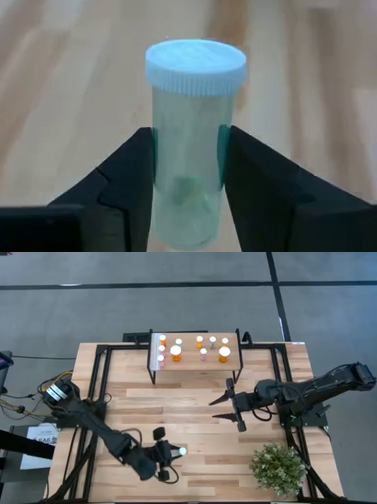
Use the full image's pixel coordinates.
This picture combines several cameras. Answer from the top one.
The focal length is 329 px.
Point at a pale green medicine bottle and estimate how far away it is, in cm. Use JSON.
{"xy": [184, 153], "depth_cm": 9.6}
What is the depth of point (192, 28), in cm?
32.7
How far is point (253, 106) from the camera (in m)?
0.268
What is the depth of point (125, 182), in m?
0.068
